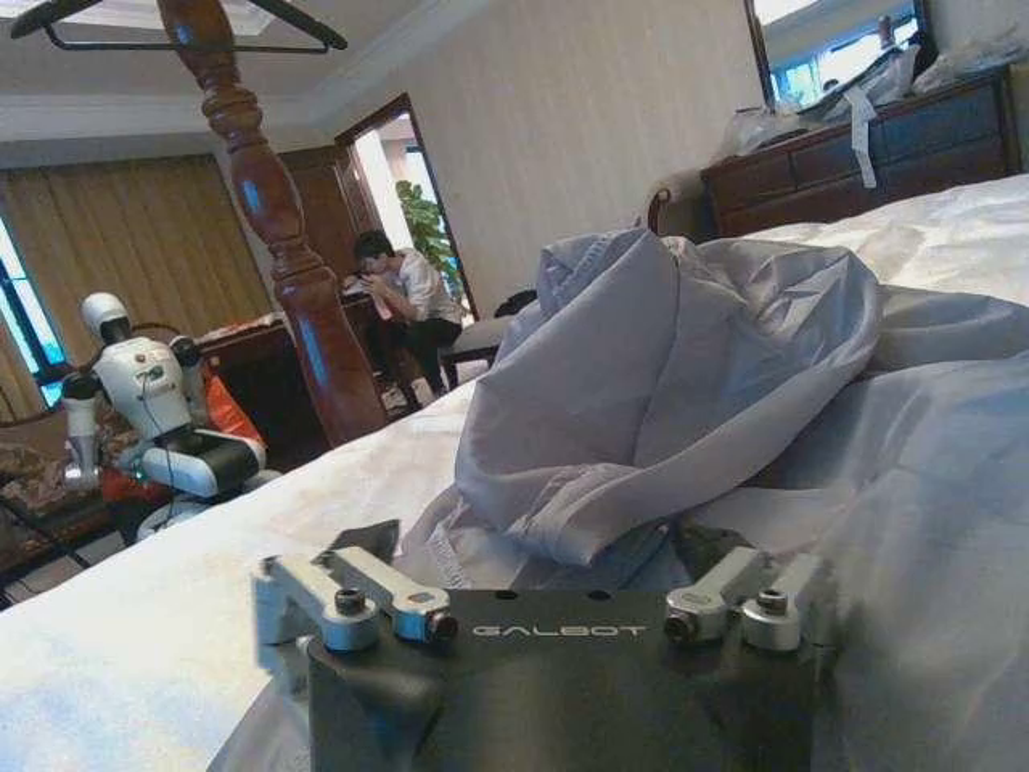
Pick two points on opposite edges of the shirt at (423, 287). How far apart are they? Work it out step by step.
True span ≈ 48.7 cm
Edges: (399, 249), (442, 318)
Apparent span = sqrt((442 - 399)^2 + (318 - 249)^2) = 81 px
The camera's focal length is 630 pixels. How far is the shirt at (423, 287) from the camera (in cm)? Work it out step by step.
Depth = focal length * true span / apparent span = 630 * 48.7 / 81 = 378.8 cm
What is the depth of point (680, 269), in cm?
31.2
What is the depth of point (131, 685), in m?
0.323
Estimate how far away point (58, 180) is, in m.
4.368
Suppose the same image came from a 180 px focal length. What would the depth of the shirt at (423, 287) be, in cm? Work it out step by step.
Depth = focal length * true span / apparent span = 180 * 48.7 / 81 = 108.2 cm
